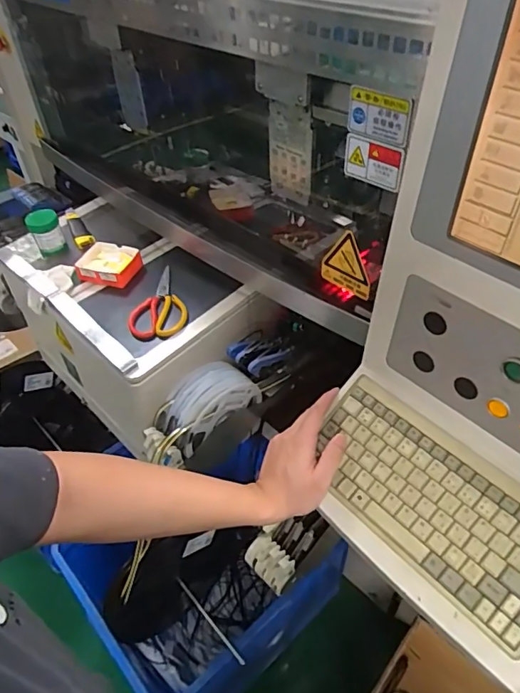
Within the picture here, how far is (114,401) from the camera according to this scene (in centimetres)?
111.4

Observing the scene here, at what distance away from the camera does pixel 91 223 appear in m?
1.253

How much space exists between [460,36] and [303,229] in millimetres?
688

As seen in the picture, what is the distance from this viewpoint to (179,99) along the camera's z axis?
1207 mm

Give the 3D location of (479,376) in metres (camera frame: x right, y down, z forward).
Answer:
(0.208, 0.028, 0.475)

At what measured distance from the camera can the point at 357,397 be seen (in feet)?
1.927

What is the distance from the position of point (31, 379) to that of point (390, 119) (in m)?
1.236

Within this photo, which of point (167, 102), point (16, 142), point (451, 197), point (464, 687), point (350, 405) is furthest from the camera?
point (16, 142)

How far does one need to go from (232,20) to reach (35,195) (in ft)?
3.104

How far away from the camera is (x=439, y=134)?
0.403m

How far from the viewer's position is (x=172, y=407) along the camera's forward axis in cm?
85.7

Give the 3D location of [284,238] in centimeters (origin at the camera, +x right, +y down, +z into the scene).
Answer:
(5.1, -22.3, 103.3)

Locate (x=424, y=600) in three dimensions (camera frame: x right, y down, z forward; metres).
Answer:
(0.159, 0.244, 0.481)

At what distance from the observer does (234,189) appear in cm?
125.1

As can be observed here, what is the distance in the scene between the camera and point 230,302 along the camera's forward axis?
0.910 m

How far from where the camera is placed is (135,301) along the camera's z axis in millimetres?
971

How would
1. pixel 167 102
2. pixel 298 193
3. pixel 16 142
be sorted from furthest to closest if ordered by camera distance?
1. pixel 16 142
2. pixel 167 102
3. pixel 298 193

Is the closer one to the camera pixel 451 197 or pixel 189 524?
pixel 451 197

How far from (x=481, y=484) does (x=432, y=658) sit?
0.830m

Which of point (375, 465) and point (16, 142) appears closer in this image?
point (375, 465)

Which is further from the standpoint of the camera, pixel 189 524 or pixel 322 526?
pixel 322 526

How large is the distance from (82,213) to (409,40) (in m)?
0.941

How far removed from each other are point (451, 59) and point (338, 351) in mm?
735
